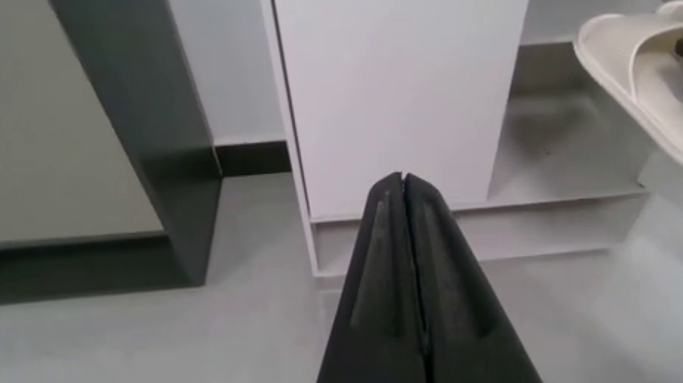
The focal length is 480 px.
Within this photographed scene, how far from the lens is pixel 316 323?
730 millimetres

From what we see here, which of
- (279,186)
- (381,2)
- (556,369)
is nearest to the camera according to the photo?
(381,2)

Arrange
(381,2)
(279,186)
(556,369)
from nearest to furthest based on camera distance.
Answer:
(381,2) → (556,369) → (279,186)

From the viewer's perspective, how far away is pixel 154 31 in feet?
2.245

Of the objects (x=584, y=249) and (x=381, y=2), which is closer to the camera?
(x=381, y=2)

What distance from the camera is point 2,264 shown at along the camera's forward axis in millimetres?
817

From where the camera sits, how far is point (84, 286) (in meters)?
0.786

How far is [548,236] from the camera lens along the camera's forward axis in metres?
0.782

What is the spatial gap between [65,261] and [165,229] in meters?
0.259

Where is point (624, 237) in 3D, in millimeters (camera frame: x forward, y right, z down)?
(747, 456, 75)

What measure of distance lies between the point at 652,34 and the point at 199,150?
0.682 metres

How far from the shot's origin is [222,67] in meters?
0.830

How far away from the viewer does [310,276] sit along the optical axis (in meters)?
0.790

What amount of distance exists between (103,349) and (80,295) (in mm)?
113

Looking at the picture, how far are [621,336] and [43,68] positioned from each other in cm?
81.7

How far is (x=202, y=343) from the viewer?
2.356ft

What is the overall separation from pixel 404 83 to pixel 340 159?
13.0 centimetres

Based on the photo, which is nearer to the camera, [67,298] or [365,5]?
[365,5]

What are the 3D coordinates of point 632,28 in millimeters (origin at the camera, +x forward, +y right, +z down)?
(447, 276, -155)

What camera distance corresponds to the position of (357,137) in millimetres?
584

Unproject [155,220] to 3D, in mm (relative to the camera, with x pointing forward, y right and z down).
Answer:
(668, -253, 40)

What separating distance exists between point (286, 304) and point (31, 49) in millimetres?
470
